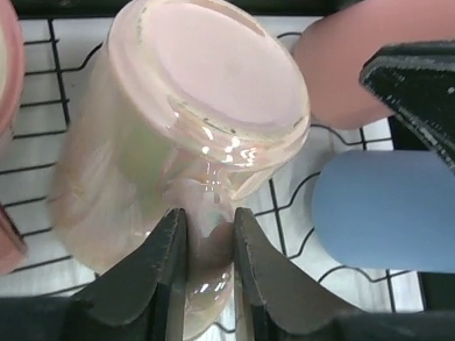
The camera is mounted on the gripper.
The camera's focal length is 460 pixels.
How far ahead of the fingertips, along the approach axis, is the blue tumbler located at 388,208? 7 cm.
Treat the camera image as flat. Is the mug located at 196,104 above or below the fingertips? Above.
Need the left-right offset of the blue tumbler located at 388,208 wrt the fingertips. Right: 11 cm.
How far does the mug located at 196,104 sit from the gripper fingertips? 4 cm.
